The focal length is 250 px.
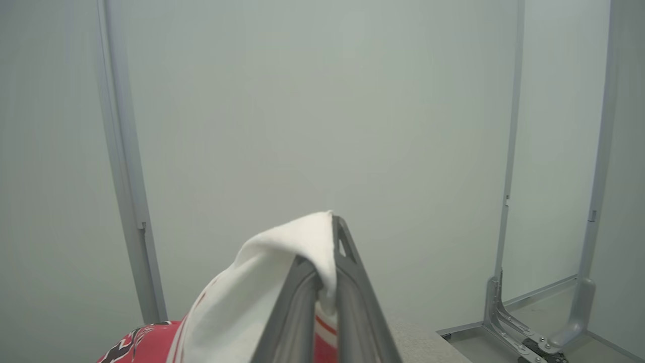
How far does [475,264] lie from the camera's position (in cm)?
78.8

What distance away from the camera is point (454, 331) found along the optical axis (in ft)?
2.735

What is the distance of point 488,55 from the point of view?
646 millimetres

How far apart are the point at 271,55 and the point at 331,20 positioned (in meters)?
0.158

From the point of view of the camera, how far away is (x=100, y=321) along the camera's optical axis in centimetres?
57.3

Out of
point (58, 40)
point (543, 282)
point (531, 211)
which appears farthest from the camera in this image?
point (543, 282)

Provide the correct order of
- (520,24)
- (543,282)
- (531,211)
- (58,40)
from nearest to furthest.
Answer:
(58,40), (520,24), (531,211), (543,282)

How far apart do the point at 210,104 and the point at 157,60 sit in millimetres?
131

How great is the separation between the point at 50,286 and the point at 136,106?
451mm

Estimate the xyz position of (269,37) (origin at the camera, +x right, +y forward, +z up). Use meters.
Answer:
(-0.117, 0.536, 0.359)

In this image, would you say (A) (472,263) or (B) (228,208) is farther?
(A) (472,263)

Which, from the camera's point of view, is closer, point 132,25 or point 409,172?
point 132,25

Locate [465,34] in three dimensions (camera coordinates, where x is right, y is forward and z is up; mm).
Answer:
(366, 621, 430)

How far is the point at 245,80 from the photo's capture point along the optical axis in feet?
1.797

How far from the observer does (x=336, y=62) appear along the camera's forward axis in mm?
575

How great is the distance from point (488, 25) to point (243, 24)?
0.620 m

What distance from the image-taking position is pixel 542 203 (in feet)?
2.597

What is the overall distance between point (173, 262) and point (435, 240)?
0.709m

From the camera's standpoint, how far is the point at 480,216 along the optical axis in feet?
2.455

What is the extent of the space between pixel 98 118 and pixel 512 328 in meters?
1.326

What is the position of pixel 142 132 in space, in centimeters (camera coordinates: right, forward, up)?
(-38.6, 52.3, 14.9)

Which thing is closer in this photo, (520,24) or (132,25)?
(132,25)

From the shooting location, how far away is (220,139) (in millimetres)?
564
